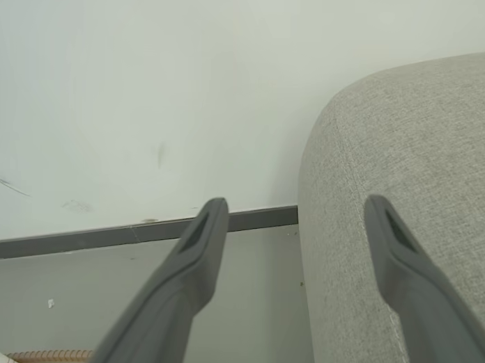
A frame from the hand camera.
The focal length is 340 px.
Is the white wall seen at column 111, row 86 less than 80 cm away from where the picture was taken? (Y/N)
Y
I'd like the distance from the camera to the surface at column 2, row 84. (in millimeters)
approximately 452 mm
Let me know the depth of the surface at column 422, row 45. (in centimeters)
approximately 39.3 cm
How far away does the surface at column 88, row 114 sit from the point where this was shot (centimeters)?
approximately 47.6 cm
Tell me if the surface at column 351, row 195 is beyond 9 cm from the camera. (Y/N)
Y
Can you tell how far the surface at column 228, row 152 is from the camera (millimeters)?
approximately 512 mm
